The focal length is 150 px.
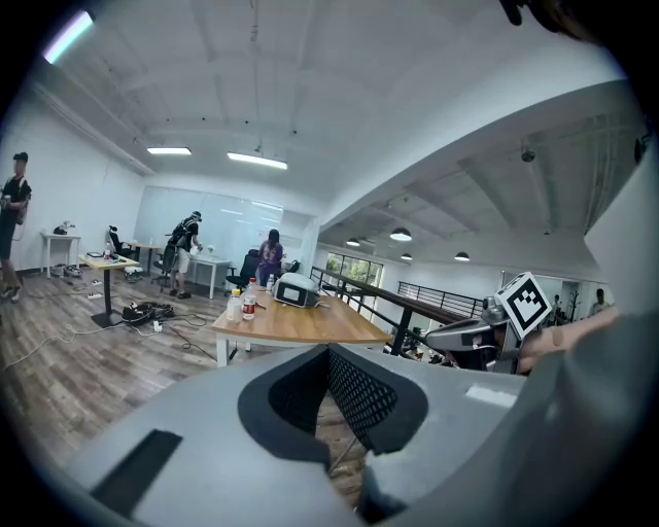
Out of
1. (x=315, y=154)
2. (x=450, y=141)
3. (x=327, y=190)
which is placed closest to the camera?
(x=450, y=141)

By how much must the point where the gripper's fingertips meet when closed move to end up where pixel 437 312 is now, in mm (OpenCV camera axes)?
(671, 247, 735)

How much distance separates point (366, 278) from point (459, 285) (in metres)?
4.079

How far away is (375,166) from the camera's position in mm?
1831

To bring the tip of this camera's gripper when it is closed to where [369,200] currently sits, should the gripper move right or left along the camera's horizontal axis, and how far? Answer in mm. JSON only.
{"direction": "right", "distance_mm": 558}

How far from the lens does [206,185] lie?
327.3 cm

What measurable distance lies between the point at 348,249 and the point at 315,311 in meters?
5.990

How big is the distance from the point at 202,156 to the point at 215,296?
152.84 inches

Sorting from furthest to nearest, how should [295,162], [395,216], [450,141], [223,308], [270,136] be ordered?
[395,216] → [295,162] → [270,136] → [223,308] → [450,141]

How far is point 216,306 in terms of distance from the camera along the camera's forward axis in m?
2.474

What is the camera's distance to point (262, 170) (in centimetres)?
365.0

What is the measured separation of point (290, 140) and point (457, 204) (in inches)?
184.85

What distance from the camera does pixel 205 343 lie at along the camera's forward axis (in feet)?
4.591

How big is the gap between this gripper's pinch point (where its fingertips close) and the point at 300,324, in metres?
0.857

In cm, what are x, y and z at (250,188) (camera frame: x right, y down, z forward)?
(-208.9, -202.7, 364.3)

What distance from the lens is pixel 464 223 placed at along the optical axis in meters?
4.346

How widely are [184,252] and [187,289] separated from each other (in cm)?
109.1

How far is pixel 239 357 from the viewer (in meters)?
1.381

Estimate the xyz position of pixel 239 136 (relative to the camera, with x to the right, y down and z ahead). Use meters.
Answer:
(-2.111, -3.026, 2.729)

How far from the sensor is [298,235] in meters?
5.261

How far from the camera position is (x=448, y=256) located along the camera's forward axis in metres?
5.628

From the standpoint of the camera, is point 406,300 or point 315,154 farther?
point 315,154

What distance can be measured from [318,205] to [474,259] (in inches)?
234.00

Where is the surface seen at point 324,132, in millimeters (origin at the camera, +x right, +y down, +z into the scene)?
(-91, -2693, 2589)

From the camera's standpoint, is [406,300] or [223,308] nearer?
[406,300]

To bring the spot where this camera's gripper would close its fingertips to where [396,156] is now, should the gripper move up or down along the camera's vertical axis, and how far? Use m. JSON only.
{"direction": "up", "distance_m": 1.216}

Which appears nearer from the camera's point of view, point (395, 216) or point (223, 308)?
point (223, 308)
